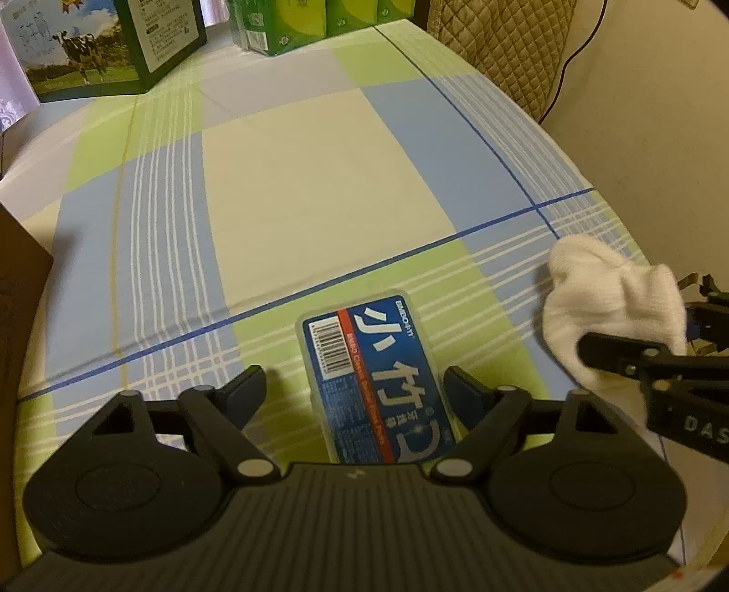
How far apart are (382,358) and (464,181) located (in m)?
0.15

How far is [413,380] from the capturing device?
5.38 inches

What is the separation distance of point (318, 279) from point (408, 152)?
12.3cm

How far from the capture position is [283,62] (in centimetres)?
29.4

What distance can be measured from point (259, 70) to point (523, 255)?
0.30m

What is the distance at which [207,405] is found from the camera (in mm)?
86

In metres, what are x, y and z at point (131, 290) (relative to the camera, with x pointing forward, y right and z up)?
(0.181, -0.141, -0.001)

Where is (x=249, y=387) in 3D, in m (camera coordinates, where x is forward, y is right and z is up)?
(0.126, -0.042, -0.039)

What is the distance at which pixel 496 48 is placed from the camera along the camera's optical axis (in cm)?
49.7

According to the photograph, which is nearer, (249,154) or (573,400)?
(573,400)

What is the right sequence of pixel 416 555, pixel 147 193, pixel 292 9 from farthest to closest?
pixel 292 9, pixel 147 193, pixel 416 555

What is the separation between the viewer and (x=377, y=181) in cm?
22.3

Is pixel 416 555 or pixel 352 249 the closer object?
pixel 416 555

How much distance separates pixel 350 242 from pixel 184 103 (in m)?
0.23

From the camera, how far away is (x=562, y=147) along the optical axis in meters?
0.69

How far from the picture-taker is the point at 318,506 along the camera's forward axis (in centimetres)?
5.0

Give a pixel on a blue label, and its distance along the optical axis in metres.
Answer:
[378,378], 0.137 metres

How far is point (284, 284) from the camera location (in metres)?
0.19
